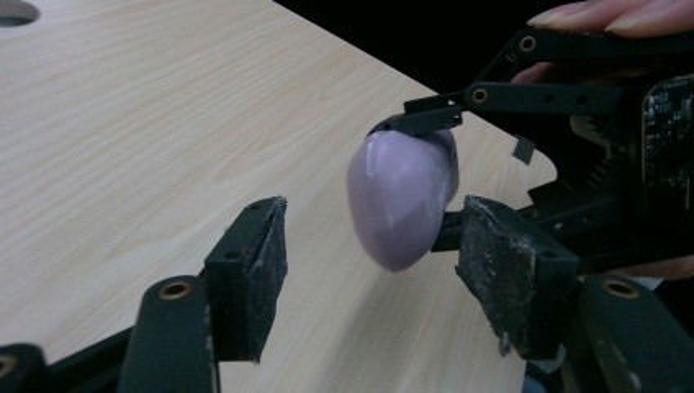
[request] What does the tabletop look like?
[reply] Light wood grain
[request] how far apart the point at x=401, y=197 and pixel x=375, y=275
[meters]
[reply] roughly 0.14 meters
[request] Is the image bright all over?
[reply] No, the top right background is very dark
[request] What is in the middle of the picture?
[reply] It is a smooth, rounded, pale purple object held by a black gripper.
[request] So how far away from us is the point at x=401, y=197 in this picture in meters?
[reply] roughly 0.12 meters
